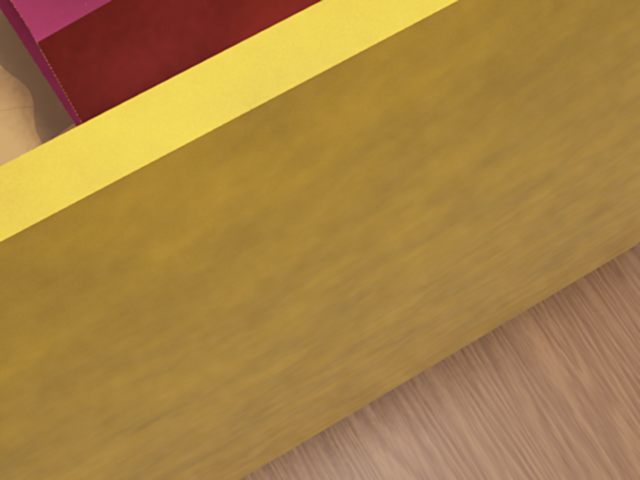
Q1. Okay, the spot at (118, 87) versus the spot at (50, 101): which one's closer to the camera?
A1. Closer: the spot at (118, 87)

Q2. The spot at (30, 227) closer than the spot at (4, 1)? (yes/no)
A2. Yes.

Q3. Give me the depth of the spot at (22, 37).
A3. Maybe 77.0 cm.

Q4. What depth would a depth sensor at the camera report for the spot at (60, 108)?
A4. 76.0 cm.

